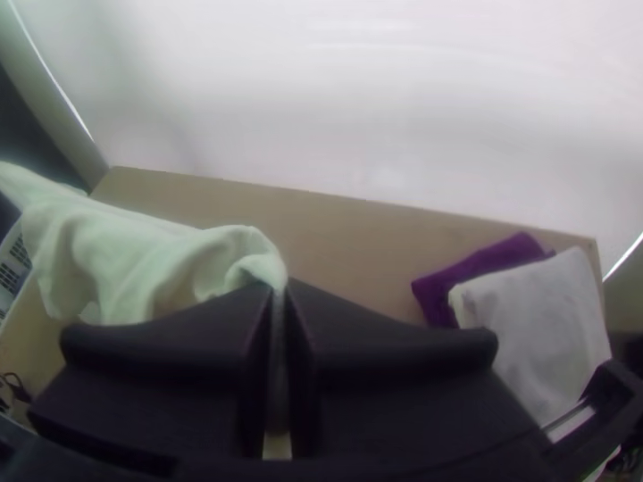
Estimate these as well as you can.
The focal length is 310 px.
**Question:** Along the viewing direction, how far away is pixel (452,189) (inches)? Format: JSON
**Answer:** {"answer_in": 24.1}

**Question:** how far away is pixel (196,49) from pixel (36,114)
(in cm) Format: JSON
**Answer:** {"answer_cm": 121.6}

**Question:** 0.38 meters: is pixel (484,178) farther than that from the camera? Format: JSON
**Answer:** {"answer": true}

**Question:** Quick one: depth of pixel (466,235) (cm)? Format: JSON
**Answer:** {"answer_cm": 46.0}

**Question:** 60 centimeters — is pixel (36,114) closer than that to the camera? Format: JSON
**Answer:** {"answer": false}

